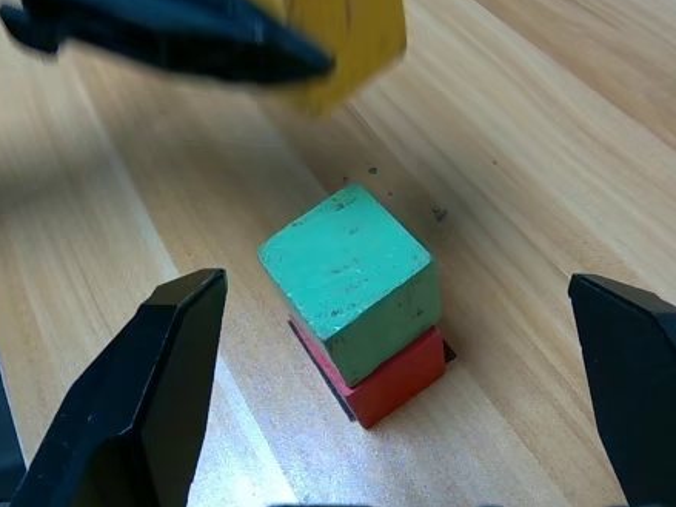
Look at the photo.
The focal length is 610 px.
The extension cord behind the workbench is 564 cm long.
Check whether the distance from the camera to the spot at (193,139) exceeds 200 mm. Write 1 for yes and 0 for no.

1

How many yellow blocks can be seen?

One yellow block

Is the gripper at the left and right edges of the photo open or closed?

The gripper is open.

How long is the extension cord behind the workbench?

The extension cord is 564 cm long.

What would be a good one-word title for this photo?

Stacking

